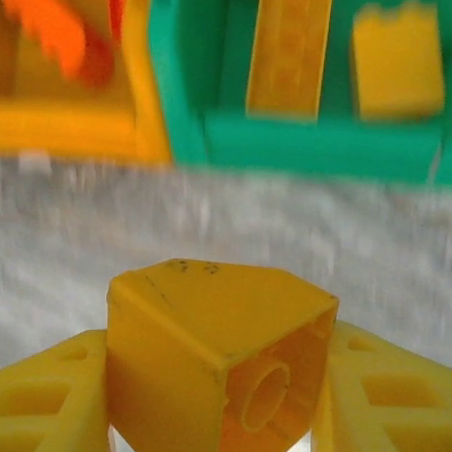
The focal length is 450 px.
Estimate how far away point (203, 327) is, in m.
0.068
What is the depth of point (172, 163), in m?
0.199
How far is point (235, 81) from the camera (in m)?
0.221
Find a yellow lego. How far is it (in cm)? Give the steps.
Position in the image: (396, 43)
Endpoints: (353, 66), (440, 57)
Apparent size = sqrt((440 - 353)**2 + (66 - 57)**2) = 87 px
Actual size ~ 3.3 cm
Depth = focal length * actual size / apparent size = 450 * 3.3 / 87 = 17.1 cm
